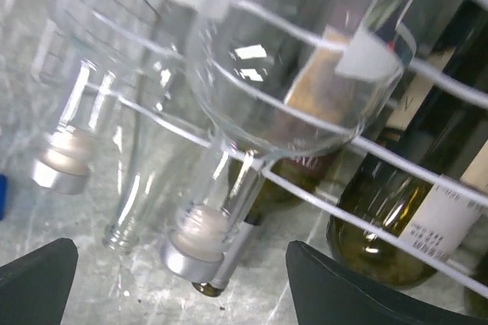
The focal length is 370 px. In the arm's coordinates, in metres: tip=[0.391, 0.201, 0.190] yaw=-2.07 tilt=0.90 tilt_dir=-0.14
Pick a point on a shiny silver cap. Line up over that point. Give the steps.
Shiny silver cap: at (197, 270)
Spot straight below the gripper: (211, 236)
Error right in the picture ~ -0.007 m
Error up in the picture ~ -0.017 m
Picture right, in the arm's axes = (cos(yaw), sin(yaw)) = (cos(-2.07), sin(-2.07)) = (-0.479, -0.878)
Picture up, in the arm's axes = (-sin(yaw), cos(yaw)) = (0.878, -0.479)
Move = error right * picture right + error up * picture up = -0.007 * (-0.479, -0.878) + (-0.017) * (0.878, -0.479) = (-0.012, 0.014) m
Target = tip + move = (0.391, 0.201) + (-0.012, 0.014) = (0.379, 0.215) m
Distance to move = sqrt((-0.012)**2 + 0.014**2) = 0.018 m
Already lined up (within 0.02 m)? 0.018 < 0.02, so yes
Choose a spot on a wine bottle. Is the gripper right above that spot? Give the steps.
Wine bottle: at (481, 141)
Spot straight below the gripper: (211, 236)
Error right in the picture ~ 0.126 m
Error up in the picture ~ 0.048 m
Picture right, in the arm's axes = (cos(yaw), sin(yaw)) = (cos(-2.07), sin(-2.07)) = (-0.479, -0.878)
Picture up, in the arm's axes = (-sin(yaw), cos(yaw)) = (0.878, -0.479)
Move = error right * picture right + error up * picture up = 0.126 * (-0.479, -0.878) + 0.048 * (0.878, -0.479) = (-0.018, -0.134) m
Target = tip + move = (0.391, 0.201) + (-0.018, -0.134) = (0.373, 0.067) m
Distance to move = sqrt((-0.018)**2 + (-0.134)**2) = 0.135 m
Lined up (within 0.02 m)? 0.135 >= 0.02, so no
